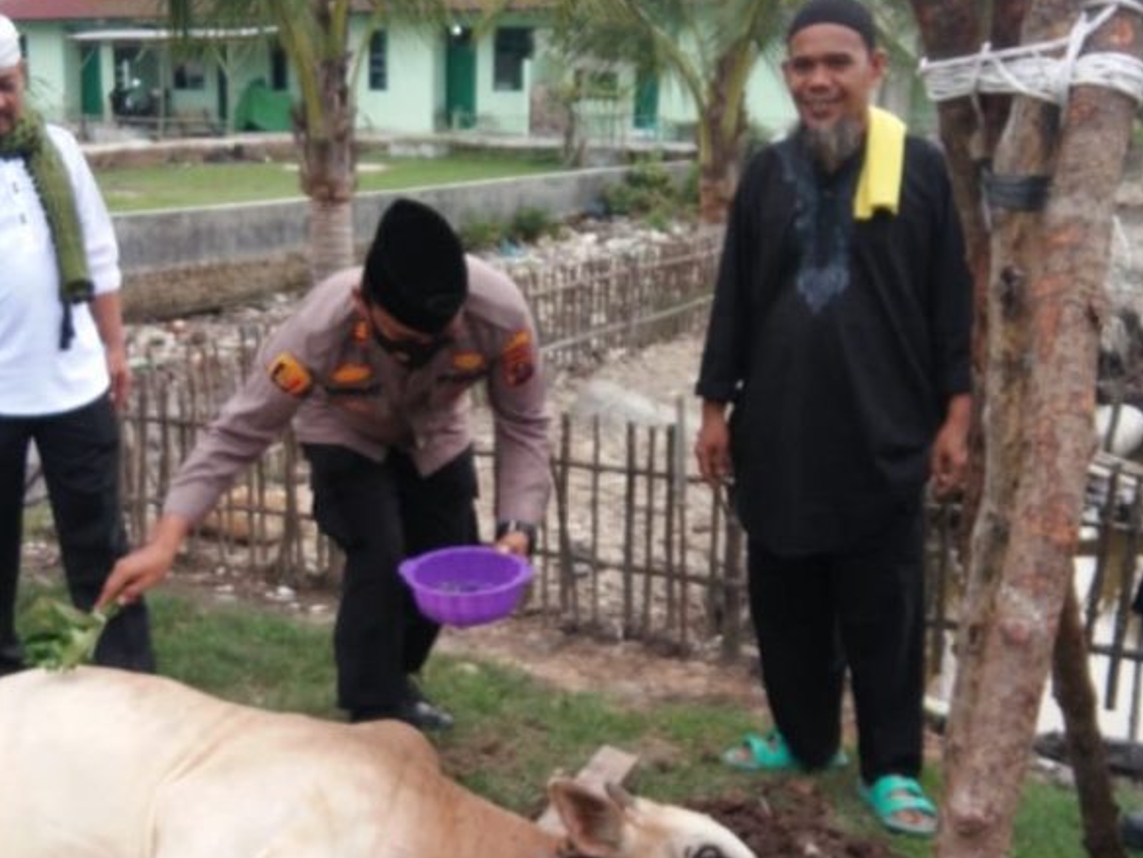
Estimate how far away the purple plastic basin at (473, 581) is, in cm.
462.9
